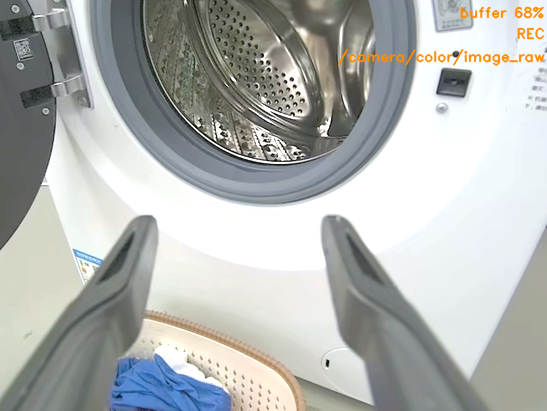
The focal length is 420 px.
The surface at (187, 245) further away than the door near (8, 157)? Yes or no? Yes.
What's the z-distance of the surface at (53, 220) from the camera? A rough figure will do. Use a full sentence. From the lens, the surface at (53, 220) is about 38 inches away.
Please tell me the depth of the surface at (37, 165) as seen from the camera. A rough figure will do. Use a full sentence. The distance from the camera to the surface at (37, 165) comes out to 18 inches.
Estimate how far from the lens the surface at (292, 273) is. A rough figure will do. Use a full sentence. From the viewpoint of this photo, the surface at (292, 273) is 20 inches away.
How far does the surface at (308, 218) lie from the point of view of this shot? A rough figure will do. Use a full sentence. The estimated depth of the surface at (308, 218) from the camera is 19 inches.
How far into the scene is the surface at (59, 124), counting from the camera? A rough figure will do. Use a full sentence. In this image, the depth of the surface at (59, 124) is roughly 20 inches.
